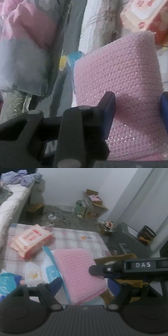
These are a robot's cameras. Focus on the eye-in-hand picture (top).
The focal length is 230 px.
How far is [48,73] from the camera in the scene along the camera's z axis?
78.4cm

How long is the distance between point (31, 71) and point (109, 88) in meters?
0.642

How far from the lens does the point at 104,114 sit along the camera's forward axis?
103 millimetres

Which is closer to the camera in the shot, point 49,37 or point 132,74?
point 132,74

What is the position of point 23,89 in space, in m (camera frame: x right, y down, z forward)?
(-0.205, 0.023, 0.751)

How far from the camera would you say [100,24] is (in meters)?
0.535

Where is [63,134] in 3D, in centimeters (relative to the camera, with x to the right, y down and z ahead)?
(-0.8, 1.8, 7.9)

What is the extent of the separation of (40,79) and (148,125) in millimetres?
663

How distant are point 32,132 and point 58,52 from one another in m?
0.690

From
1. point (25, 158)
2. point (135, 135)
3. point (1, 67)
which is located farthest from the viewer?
point (1, 67)

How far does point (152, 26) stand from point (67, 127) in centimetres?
36.3

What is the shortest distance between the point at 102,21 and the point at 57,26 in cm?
33.7

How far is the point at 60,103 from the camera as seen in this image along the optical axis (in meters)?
0.624

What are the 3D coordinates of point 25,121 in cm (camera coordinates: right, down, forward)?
(-2.4, 1.5, 8.9)

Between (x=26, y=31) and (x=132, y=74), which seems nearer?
(x=132, y=74)

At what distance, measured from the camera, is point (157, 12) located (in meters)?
0.387

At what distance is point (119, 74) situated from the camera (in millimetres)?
141

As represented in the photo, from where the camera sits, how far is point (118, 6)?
0.560 metres

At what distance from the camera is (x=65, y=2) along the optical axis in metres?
0.841

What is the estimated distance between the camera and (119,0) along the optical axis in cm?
56.6

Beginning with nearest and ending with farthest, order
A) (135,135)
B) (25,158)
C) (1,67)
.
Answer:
1. (25,158)
2. (135,135)
3. (1,67)

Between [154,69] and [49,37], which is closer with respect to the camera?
[154,69]

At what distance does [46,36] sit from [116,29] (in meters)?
0.354
